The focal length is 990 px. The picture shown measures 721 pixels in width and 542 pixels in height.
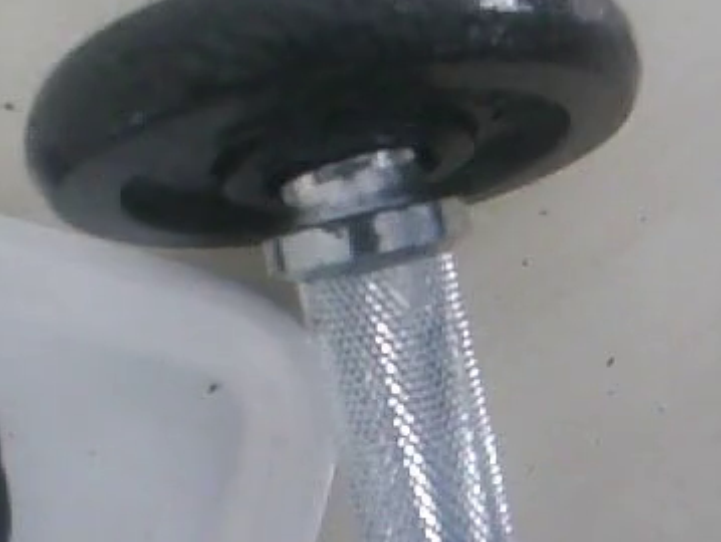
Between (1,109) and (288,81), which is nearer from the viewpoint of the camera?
(288,81)

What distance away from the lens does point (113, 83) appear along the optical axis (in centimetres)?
11.9

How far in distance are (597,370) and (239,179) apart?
0.09 m

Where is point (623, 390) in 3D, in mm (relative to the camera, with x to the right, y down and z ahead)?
(54, 24, 200)

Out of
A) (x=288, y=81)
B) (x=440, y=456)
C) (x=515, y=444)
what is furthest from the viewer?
(x=515, y=444)

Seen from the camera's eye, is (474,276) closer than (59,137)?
No

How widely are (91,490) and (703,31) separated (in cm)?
15.6

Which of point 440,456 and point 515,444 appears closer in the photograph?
point 440,456

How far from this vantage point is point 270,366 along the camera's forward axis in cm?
20.1

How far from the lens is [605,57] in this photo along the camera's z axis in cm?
13.0

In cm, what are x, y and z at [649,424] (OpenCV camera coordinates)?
(5.9, 3.1, 19.9)

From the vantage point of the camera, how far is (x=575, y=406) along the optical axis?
200mm

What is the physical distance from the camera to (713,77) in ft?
0.66

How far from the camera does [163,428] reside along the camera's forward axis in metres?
0.20

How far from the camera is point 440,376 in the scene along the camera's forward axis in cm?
14.6

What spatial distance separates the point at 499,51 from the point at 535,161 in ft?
0.17

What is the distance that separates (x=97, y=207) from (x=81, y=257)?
0.06 metres

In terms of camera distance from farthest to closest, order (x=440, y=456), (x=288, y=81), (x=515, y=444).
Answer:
(x=515, y=444) → (x=440, y=456) → (x=288, y=81)

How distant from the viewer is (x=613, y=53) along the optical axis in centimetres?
13.0

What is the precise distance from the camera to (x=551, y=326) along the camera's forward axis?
0.20 meters

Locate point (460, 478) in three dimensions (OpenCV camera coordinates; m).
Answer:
(0.015, 0.031, 0.147)

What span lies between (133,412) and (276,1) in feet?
0.38

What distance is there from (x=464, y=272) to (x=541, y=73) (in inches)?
3.13
